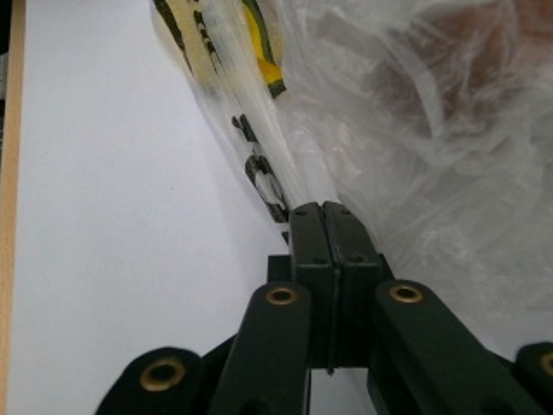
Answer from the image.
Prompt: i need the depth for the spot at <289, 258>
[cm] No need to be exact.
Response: It's about 9 cm away.

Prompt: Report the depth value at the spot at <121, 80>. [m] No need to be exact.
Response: I'd estimate 0.17 m.

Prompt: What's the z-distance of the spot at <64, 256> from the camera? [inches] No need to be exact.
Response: The depth is 5 in.

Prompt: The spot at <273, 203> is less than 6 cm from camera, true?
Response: no

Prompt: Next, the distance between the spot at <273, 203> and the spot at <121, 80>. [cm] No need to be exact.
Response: Just about 11 cm.

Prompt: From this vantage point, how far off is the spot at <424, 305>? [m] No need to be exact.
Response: Approximately 0.07 m.

